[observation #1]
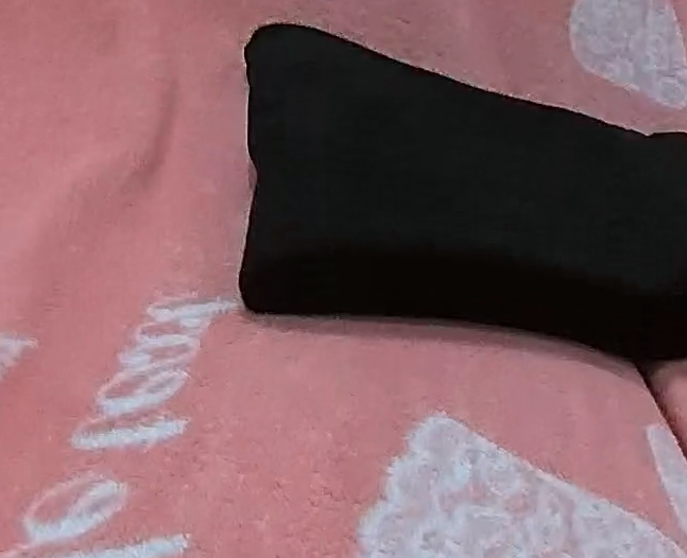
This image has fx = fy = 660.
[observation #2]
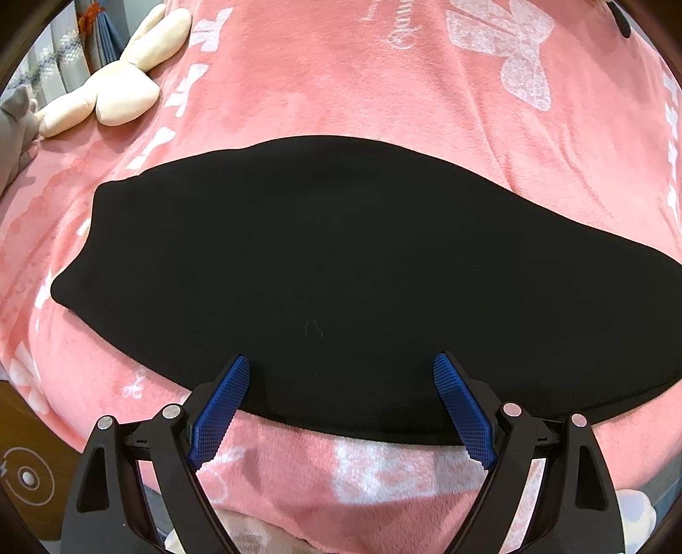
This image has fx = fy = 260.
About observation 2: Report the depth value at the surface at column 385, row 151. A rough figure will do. 19 centimetres
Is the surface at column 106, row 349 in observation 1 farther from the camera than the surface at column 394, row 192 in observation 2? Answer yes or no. Yes
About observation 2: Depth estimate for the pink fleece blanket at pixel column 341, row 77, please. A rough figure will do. 30 centimetres
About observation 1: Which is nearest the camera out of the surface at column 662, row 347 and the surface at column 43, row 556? The surface at column 43, row 556
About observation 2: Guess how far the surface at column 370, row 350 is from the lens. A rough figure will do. 13 centimetres
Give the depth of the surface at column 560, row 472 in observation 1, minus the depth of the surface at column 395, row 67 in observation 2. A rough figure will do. -8 centimetres
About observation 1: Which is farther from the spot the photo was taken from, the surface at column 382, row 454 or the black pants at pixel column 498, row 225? The black pants at pixel column 498, row 225
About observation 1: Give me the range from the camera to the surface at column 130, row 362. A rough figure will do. 23 centimetres
